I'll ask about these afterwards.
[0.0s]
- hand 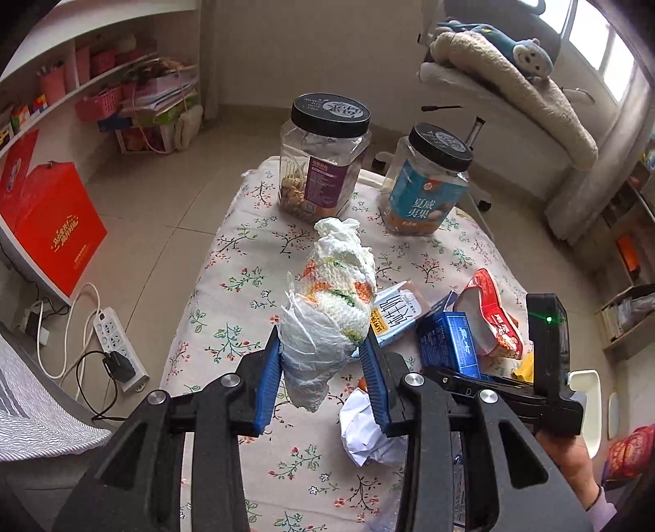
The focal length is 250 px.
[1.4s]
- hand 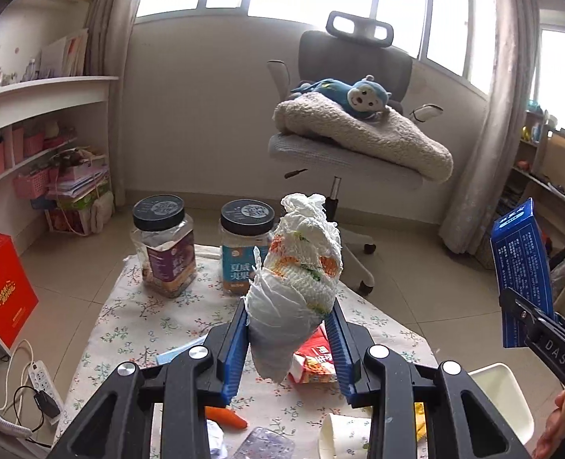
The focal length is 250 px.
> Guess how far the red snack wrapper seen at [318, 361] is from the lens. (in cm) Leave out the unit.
31.4
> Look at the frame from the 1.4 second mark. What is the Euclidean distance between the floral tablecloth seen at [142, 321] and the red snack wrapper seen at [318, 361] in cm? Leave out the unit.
30.2
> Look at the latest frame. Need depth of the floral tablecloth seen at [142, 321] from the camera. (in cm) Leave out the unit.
36.0
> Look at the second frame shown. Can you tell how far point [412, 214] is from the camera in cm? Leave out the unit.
144.3
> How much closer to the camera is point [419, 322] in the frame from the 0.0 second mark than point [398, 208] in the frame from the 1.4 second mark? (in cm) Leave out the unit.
114.0
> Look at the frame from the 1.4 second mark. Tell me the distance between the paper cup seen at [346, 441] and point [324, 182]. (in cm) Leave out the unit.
124.4
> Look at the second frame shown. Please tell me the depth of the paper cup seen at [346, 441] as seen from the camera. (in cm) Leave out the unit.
19.6
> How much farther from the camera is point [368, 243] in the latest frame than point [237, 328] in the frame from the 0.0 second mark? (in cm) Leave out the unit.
88.0
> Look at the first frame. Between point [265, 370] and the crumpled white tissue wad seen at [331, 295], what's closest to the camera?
point [265, 370]
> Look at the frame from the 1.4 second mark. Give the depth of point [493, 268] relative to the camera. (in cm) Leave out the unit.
123.1
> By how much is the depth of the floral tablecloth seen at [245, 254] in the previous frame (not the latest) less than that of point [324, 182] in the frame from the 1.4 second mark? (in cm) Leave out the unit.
100.6
